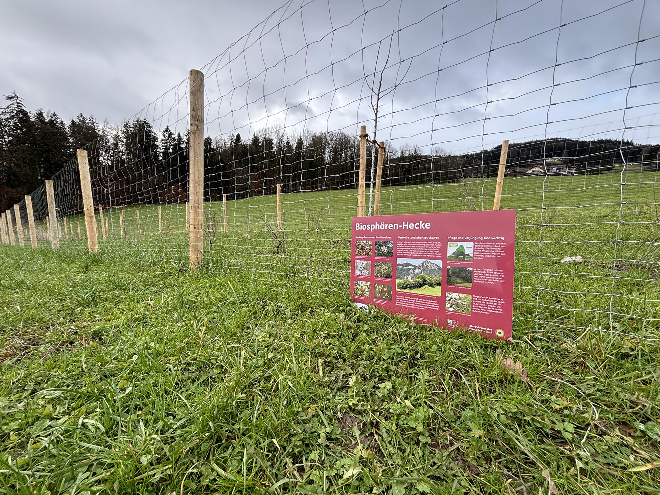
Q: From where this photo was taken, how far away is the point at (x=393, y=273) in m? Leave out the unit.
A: 1.55
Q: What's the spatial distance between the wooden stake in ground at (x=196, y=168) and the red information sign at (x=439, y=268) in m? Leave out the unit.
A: 2.00
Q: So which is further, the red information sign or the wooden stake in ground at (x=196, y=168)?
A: wooden stake in ground
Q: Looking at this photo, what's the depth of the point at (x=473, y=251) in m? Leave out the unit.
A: 1.32
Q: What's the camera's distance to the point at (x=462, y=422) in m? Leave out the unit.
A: 1.03
